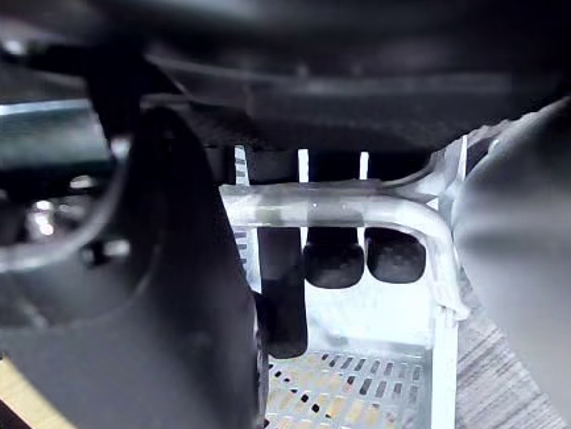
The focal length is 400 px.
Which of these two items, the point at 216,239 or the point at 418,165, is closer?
the point at 216,239

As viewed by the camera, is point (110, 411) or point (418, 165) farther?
point (418, 165)

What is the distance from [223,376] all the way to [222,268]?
1.9 centimetres

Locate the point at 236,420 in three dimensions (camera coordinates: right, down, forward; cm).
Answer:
(-0.9, 3.9, 7.9)

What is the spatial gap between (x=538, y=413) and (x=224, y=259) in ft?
2.726

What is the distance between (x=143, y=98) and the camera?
0.174 ft

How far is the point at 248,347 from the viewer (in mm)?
76

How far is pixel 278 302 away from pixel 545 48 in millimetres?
87

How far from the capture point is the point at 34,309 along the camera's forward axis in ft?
0.160

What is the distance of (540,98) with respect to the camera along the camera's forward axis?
5.0 centimetres

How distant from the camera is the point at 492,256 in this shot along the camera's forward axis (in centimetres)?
8.2

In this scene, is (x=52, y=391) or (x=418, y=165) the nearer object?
(x=52, y=391)

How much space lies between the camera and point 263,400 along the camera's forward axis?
9.0cm

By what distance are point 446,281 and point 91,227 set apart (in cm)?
8.7

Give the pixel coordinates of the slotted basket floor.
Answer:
(352, 413)

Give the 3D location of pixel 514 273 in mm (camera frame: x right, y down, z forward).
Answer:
(44, 12, 71)

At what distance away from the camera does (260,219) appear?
0.324 feet

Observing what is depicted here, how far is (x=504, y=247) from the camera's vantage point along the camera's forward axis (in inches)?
3.08
